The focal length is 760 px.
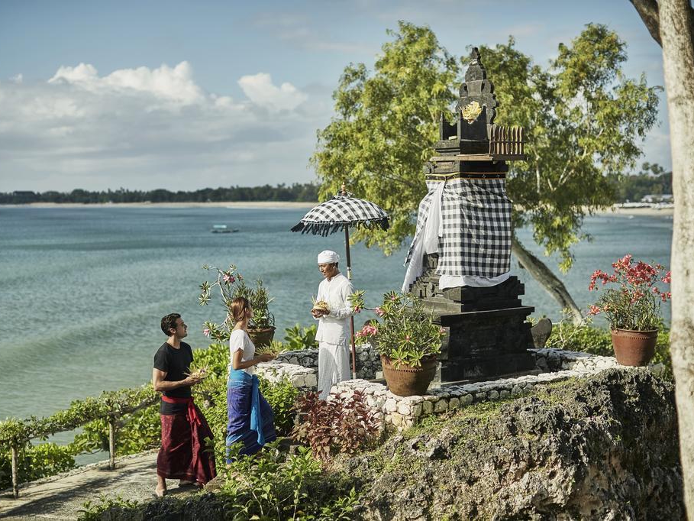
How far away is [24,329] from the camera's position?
42.4m

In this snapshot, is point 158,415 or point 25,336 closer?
point 158,415

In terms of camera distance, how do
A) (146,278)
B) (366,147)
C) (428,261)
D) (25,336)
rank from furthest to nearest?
(146,278) → (25,336) → (366,147) → (428,261)

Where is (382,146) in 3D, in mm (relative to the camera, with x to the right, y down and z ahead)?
(958, -3046, 20209)

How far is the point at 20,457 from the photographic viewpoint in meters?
11.0

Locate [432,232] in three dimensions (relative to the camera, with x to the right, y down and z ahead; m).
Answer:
(1.26, -0.41, 11.19)

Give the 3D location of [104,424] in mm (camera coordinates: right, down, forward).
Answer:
(-3831, 2593, 11963)

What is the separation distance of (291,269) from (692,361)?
6445 centimetres

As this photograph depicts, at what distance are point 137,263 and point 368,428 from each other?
73.5 metres

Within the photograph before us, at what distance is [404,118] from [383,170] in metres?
1.56

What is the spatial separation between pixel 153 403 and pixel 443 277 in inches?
189

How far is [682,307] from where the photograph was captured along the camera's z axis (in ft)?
20.4

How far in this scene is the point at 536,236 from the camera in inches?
912

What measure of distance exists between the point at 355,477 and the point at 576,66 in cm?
1630

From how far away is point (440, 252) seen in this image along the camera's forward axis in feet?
36.4

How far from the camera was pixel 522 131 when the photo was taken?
1120 cm

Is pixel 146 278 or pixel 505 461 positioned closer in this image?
pixel 505 461

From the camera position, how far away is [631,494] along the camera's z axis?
26.4 feet

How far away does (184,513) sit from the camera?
6.84 m

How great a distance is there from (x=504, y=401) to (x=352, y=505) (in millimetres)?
2968

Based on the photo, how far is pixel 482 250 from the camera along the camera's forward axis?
1107 centimetres

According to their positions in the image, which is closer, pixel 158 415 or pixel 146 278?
pixel 158 415

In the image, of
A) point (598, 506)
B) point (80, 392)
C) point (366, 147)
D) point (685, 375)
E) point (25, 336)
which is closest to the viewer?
point (685, 375)
